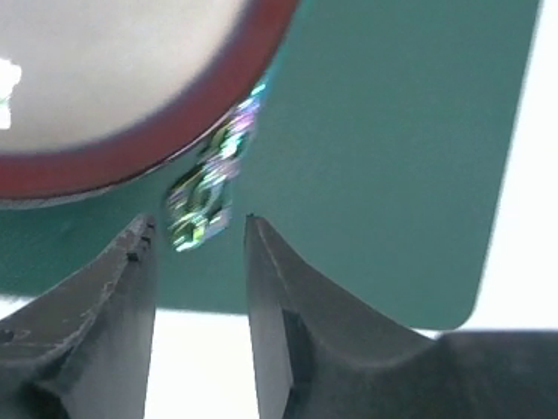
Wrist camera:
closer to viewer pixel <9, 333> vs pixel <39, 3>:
Pixel <9, 333>.
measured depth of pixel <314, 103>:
23.7 cm.
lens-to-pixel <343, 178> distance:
24.8 cm.
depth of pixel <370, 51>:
24.1 cm.
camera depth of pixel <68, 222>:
21.2 cm.
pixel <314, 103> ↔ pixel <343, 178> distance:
3.4 cm.
